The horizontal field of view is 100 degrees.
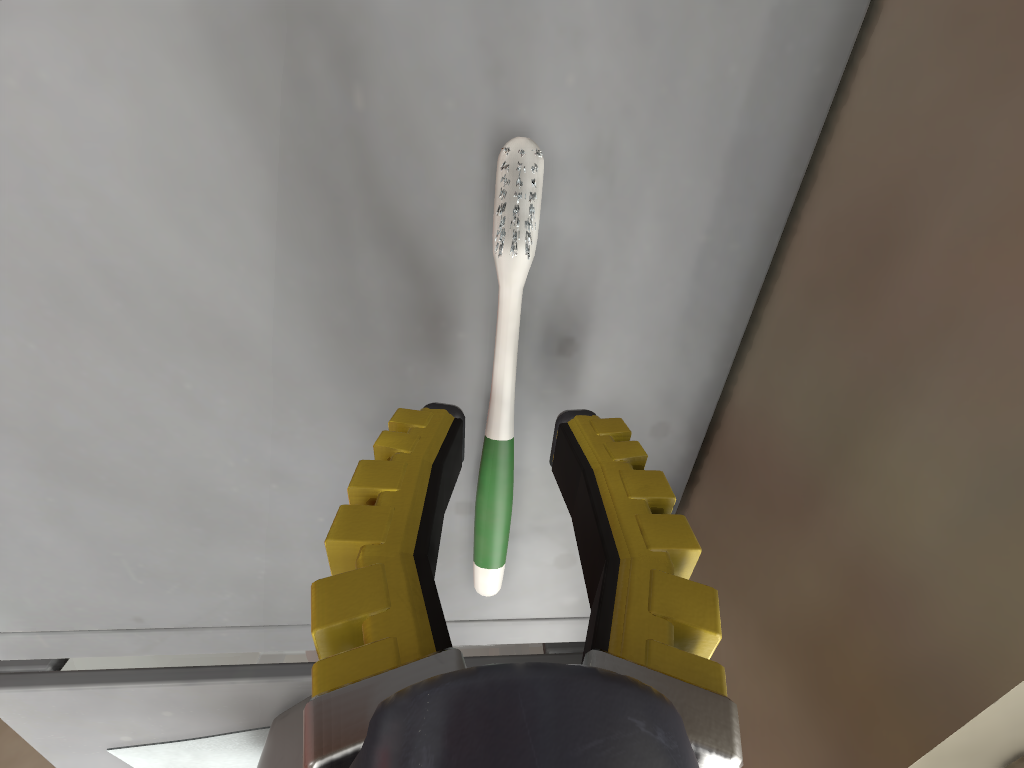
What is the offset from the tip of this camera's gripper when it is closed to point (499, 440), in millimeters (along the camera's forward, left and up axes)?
(35, 4, 3)

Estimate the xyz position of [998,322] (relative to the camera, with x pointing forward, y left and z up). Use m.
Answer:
(0.080, -0.090, 0.011)

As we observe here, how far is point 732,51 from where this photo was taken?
0.108 m

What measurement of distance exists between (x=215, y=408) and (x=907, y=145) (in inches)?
8.23

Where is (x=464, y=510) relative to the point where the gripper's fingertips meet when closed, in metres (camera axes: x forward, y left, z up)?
(0.064, 0.020, -0.030)

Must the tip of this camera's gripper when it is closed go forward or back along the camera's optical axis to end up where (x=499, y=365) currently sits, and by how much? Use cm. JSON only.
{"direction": "forward", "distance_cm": 2.2}

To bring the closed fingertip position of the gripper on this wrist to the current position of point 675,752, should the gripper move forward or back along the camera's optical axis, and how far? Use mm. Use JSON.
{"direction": "back", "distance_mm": 68}

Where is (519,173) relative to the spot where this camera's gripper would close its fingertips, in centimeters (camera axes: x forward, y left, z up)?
(-1.3, -0.2, 7.6)

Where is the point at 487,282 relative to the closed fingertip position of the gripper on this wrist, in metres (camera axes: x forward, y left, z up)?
(0.014, 0.007, 0.055)

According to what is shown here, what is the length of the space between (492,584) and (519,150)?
0.174 m

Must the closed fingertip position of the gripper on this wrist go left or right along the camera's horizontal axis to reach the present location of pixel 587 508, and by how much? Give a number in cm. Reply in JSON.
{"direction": "right", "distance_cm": 1.8}

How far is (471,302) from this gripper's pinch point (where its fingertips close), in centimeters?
5.4

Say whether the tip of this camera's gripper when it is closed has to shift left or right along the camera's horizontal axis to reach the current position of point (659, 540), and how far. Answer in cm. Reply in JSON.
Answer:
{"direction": "right", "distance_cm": 3.1}

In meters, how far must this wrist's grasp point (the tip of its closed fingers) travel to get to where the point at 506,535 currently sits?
0.072

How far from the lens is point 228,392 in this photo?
14.7cm

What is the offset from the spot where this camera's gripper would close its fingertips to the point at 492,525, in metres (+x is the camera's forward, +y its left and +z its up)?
(0.054, 0.007, -0.034)

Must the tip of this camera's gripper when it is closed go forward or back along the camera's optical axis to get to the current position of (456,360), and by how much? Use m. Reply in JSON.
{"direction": "forward", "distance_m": 0.027}

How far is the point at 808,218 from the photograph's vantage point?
0.127 m

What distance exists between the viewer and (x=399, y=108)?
11.0 cm
